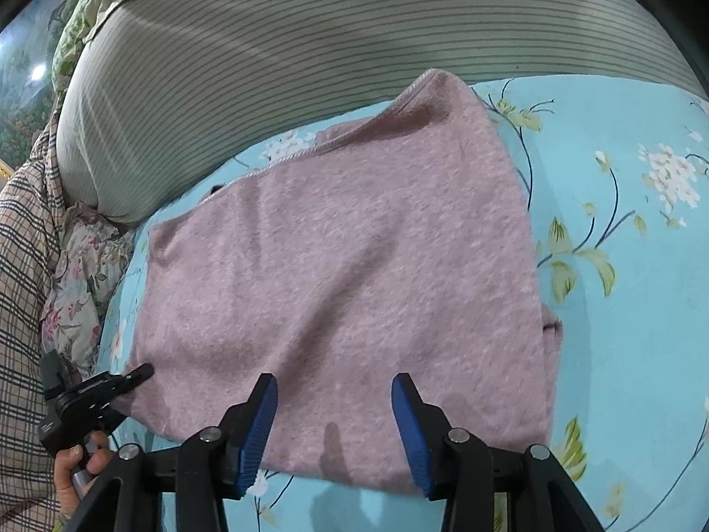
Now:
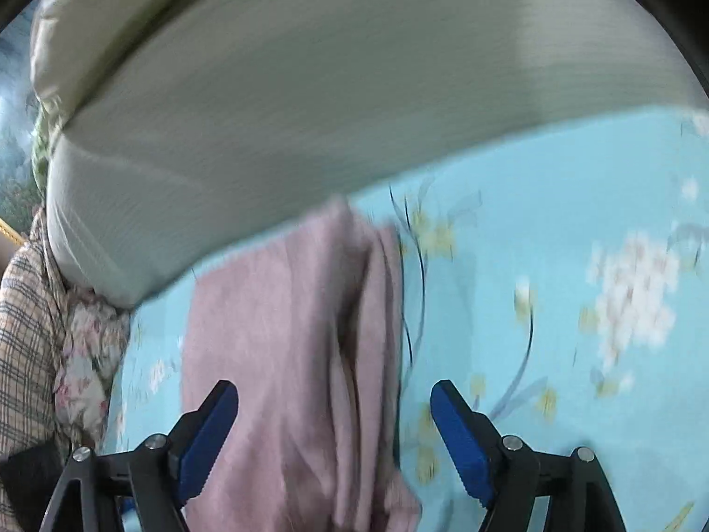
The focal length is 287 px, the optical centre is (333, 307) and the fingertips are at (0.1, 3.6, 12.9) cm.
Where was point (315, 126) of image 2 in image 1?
[410, 20]
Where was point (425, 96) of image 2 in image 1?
[506, 23]
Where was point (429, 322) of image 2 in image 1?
[536, 166]
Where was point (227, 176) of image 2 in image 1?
[309, 50]
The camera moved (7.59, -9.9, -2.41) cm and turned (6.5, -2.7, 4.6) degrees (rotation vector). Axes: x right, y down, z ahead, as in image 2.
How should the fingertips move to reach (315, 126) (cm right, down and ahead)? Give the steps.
Match in image 1: (410, 20)
Lens distortion: too large to triangulate
Depth by eye: about 20.8 cm
Right of the camera: about -1.5 cm
Down from the camera: about -15.4 cm
Offset = (right, down, depth) - fingertips = (-1.5, -15.4, 20.8) - (0.1, 3.6, 12.9) = (-1.6, -19.0, 7.9) cm
Between the fingers? no
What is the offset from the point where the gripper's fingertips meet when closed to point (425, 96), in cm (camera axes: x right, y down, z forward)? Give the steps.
Match in image 1: (506, 23)
Lens distortion: too large to triangulate
Depth by eye: about 16.8 cm
Right of the camera: about 7.1 cm
Down from the camera: about -16.2 cm
Offset = (right, down, depth) - fingertips = (7.1, -16.2, 16.8) - (0.1, 3.6, 12.9) = (7.0, -19.8, 3.9) cm
Between the fingers? no
